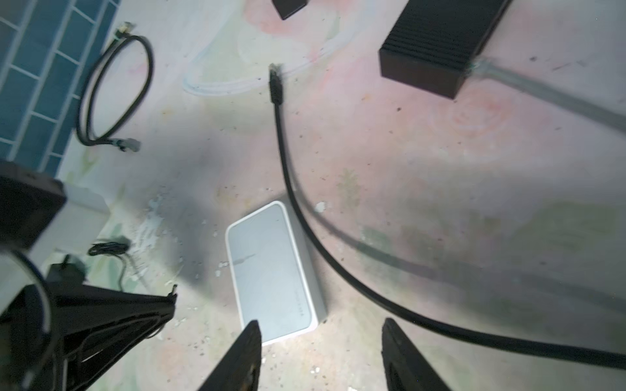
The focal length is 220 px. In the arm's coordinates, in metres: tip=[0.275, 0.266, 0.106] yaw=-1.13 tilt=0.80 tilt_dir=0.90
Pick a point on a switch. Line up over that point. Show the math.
Switch: pixel (274, 271)
Spot straight below the gripper: (364, 297)
Gap right in the picture ≈ -0.070 m
Gap up in the picture ≈ 0.019 m
Picture right, in the arm's axes = (cos(yaw), sin(yaw)) = (cos(-1.13), sin(-1.13)) = (0.427, -0.904)
Picture up, in the arm's axes = (-sin(yaw), cos(yaw)) = (0.904, 0.427)
Move = gap right * picture right + gap up * picture up = -0.070 * (0.427, -0.904) + 0.019 * (0.904, 0.427) = (-0.013, 0.071) m
Target = tip + move = (0.275, 0.266) + (-0.013, 0.071) = (0.262, 0.337) m
Length of the move = sqrt((-0.013)^2 + 0.071^2) = 0.072 m
Lined up to begin with (within 0.02 m)? 0.072 >= 0.02, so no
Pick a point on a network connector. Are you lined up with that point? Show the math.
Network connector: pixel (276, 85)
Spot straight below the gripper: (364, 297)
Gap right in the picture ≈ -0.082 m
Gap up in the picture ≈ 0.201 m
Picture right, in the arm's axes = (cos(yaw), sin(yaw)) = (cos(-1.13), sin(-1.13)) = (0.427, -0.904)
Picture up, in the arm's axes = (-sin(yaw), cos(yaw)) = (0.904, 0.427)
Move = gap right * picture right + gap up * picture up = -0.082 * (0.427, -0.904) + 0.201 * (0.904, 0.427) = (0.147, 0.160) m
Target = tip + move = (0.275, 0.266) + (0.147, 0.160) = (0.422, 0.426) m
Length of the move = sqrt(0.147^2 + 0.160^2) = 0.217 m
Lined up (within 0.02 m)? 0.217 >= 0.02, so no
